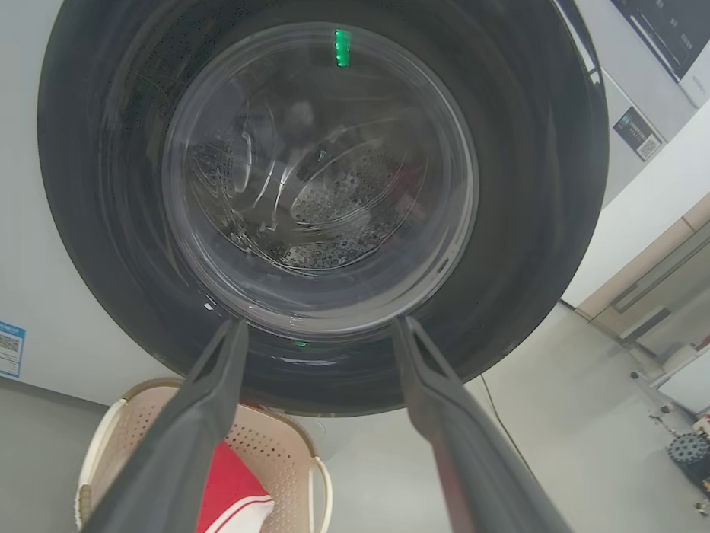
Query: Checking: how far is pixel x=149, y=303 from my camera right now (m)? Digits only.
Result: 0.375
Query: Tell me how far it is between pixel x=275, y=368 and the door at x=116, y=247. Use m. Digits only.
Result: 0.209
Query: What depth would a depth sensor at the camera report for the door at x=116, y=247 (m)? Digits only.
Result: 0.343
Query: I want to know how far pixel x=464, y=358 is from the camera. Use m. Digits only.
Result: 0.381
